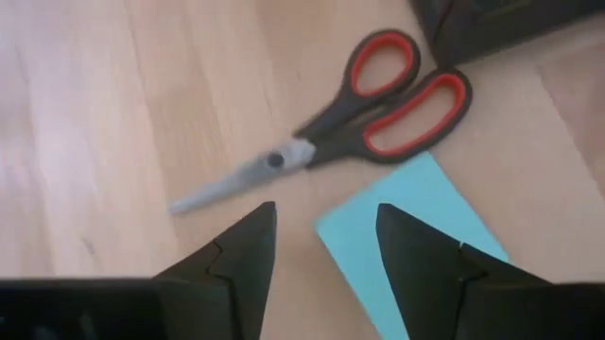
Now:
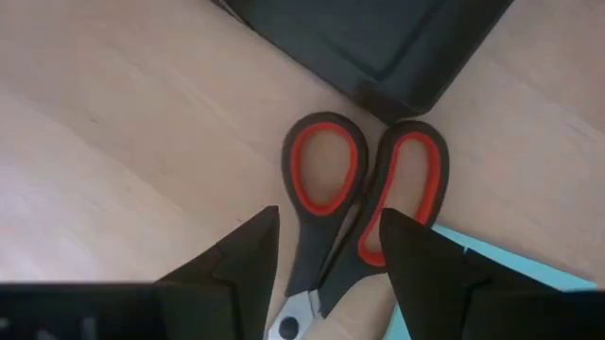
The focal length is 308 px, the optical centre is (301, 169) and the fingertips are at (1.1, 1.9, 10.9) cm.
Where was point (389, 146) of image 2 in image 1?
[429, 79]
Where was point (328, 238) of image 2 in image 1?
[350, 111]
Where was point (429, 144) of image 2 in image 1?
[459, 92]
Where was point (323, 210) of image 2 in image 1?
[361, 91]
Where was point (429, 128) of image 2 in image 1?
[465, 81]
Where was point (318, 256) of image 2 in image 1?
[336, 117]
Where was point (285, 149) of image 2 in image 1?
[363, 42]
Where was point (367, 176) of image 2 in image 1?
[402, 91]
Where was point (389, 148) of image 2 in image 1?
[428, 80]
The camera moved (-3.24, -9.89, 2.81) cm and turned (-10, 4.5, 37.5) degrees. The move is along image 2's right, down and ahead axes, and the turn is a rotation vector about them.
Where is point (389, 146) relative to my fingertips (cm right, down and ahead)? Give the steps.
Same point in image 1: (429, 79)
Lens distortion: small
Without the rotation = (429, 79) rotated by (10, -4.5, -37.5) degrees = (310, -35)
Parallax in y = -35 - 146 = -181 px
Pixels from centre = -35 - 169 = -204 px
Depth = (focal length * move down - pixels from centre * move ahead) / parallax = (308 * (-9.89) - (-204) * 2.81) / (-181) = (-3046.12 - (-573.24)) / (-181) = -2472.88 / (-181) = 13.7 cm
Right of the camera = (x - centre x) * depth / focal length = (389 - 301) * 13.7 / 308 = 3.9 cm
Down from the camera = (y - centre y) * depth / focal length = (146 - 169) * 13.7 / 308 = -1.0 cm
Offset = (right, down, depth) - fingertips = (3.9, -1.0, 13.7) - (1.1, 1.9, 10.9) = (2.8, -2.9, 2.8) cm
Between the fingers? no
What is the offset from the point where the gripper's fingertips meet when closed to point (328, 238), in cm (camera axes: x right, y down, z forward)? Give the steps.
Same point in image 1: (350, 111)
Lens distortion: small
Without the rotation = (350, 111) rotated by (10, -4.5, -37.5) degrees = (264, 46)
Parallax in y = 46 - 238 = -192 px
Pixels from centre = 46 - 169 = -123 px
Depth = (focal length * move down - pixels from centre * move ahead) / parallax = (308 * (-9.89) - (-123) * 2.81) / (-192) = (-3046.12 - (-345.63)) / (-192) = -2700.49 / (-192) = 14.1 cm
Right of the camera = (x - centre x) * depth / focal length = (328 - 301) * 14.1 / 308 = 1.2 cm
Down from the camera = (y - centre y) * depth / focal length = (238 - 169) * 14.1 / 308 = 3.2 cm
Offset = (right, down, depth) - fingertips = (1.2, 3.2, 14.1) - (1.1, 1.9, 10.9) = (0.1, 1.3, 3.2) cm
Between the fingers? no
